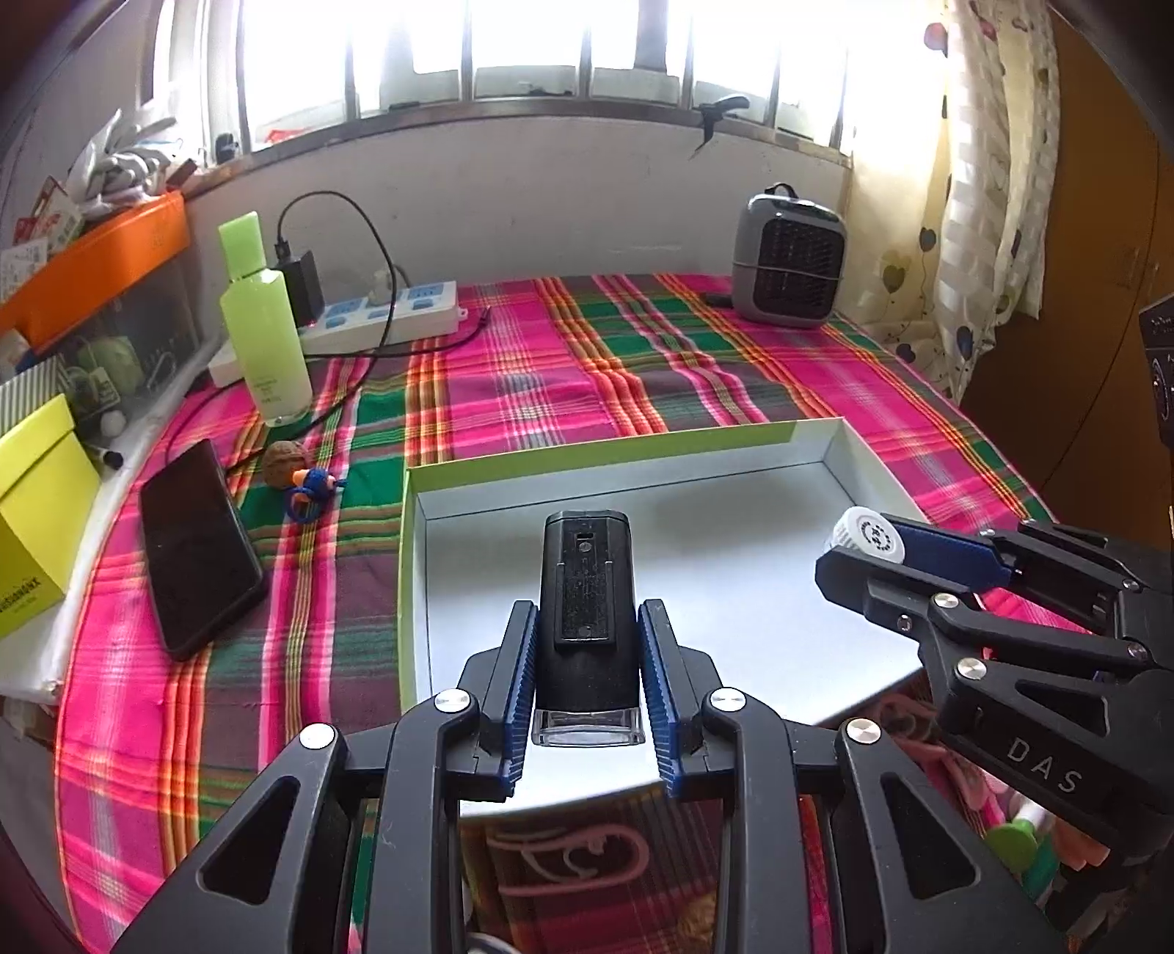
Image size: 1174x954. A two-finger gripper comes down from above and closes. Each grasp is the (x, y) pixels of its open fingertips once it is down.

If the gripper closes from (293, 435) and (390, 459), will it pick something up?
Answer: No

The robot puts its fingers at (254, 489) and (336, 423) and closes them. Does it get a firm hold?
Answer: No

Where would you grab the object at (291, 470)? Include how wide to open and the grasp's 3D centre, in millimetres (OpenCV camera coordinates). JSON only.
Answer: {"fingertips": [[302, 534], [319, 440]], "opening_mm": 78, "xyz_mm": [-157, -9, 223]}

